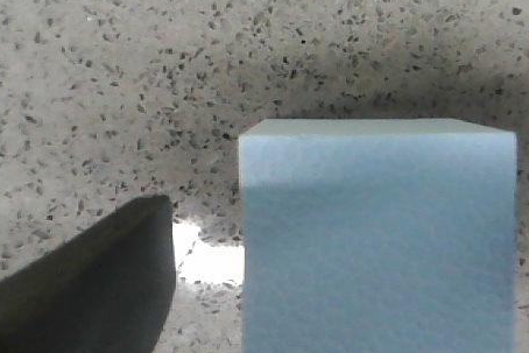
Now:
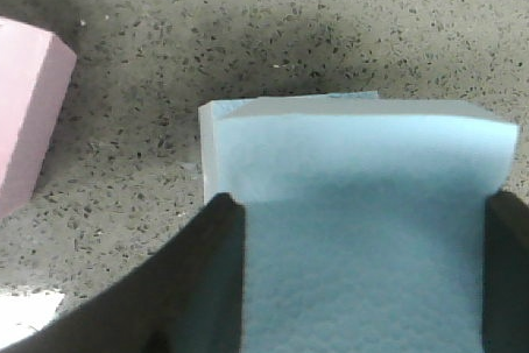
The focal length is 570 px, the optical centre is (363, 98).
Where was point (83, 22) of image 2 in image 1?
out of view
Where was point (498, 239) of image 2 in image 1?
on the gripper
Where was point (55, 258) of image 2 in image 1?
out of view
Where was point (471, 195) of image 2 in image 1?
moved
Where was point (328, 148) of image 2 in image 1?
moved
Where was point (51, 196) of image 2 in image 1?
out of view
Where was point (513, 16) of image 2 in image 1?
out of view
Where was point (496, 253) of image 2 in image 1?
on the gripper
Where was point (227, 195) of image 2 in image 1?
on the gripper
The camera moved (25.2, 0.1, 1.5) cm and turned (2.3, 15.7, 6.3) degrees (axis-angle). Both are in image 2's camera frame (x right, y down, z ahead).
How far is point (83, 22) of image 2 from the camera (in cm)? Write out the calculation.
In image 1: out of view, so can't triangulate
Estimated depth ≈ 23.0 cm
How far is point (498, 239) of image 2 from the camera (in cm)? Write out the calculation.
In image 1: it moves with the camera, so can't triangulate
Estimated depth ≈ 10.6 cm
